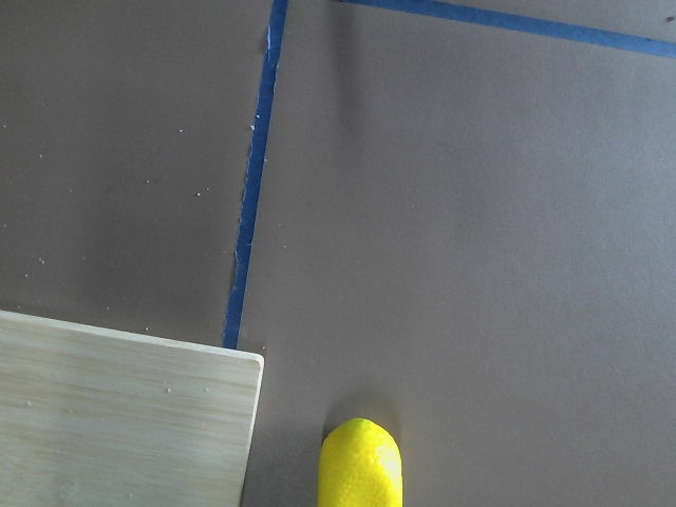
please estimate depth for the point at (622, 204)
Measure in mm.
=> 332 millimeters
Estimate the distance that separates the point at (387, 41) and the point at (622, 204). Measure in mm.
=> 194 millimeters
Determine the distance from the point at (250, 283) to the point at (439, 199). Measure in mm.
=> 139 millimeters
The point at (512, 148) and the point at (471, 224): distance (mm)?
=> 58 millimeters
